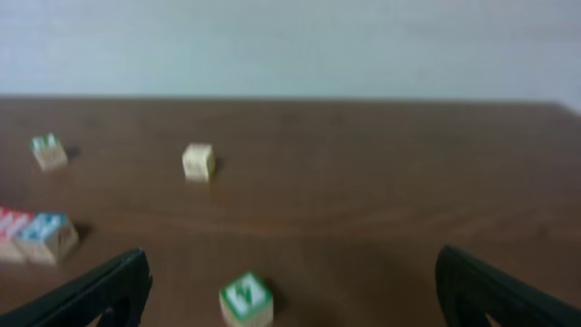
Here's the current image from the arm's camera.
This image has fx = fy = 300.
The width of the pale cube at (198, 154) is 1.4 in.
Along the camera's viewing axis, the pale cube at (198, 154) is 14.0 in out.
